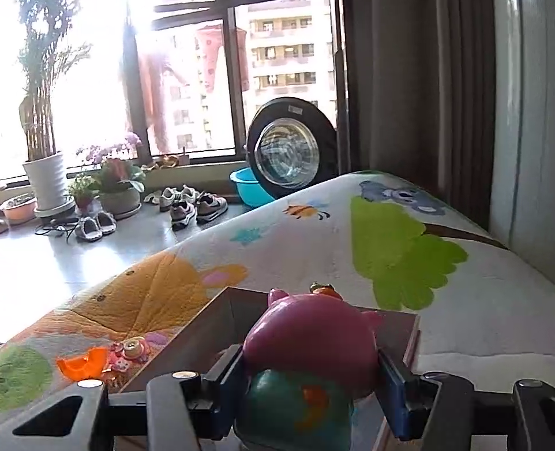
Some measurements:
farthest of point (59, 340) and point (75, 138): Point (75, 138).
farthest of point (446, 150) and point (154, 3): Point (154, 3).
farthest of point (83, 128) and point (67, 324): Point (83, 128).
